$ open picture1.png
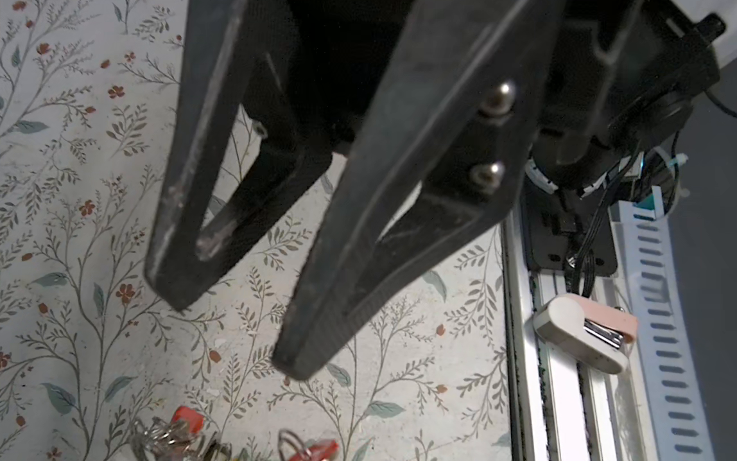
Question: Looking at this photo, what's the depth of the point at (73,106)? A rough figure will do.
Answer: 16 inches

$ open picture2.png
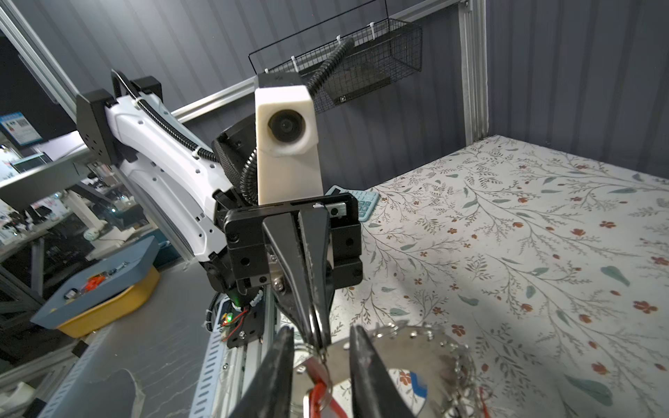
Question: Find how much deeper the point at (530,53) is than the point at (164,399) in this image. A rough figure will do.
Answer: 6 inches

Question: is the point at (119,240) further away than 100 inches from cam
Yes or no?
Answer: no

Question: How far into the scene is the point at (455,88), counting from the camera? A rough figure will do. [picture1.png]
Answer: 3 inches

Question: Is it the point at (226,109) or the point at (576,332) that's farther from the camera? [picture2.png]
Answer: the point at (226,109)

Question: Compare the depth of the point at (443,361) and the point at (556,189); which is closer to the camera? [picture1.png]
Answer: the point at (443,361)

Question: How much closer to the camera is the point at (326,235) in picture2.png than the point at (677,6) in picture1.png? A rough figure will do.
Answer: 6 inches

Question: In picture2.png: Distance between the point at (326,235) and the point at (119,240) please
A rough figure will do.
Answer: 52 inches

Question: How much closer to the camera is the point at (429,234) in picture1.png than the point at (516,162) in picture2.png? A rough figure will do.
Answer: 18 inches

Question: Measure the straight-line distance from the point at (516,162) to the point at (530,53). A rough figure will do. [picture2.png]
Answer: 9 inches

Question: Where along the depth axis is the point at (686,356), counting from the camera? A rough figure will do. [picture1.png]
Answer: 15 inches

